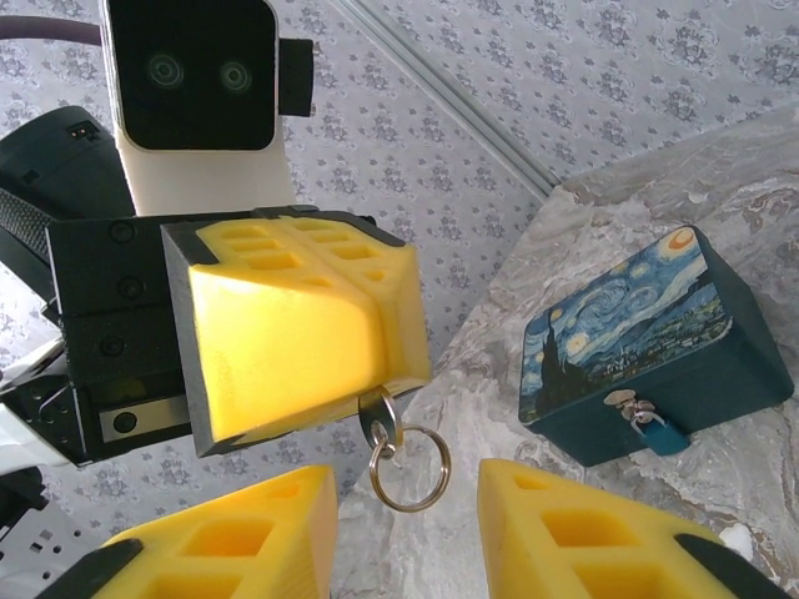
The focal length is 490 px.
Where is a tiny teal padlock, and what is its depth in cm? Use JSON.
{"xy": [657, 431], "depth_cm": 34.2}
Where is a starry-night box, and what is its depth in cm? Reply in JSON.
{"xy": [636, 332], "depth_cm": 34.4}
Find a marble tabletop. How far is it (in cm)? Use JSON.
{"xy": [698, 162], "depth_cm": 53.7}
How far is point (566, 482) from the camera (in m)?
0.080
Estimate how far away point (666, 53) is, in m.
0.514
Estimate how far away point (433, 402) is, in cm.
70.1
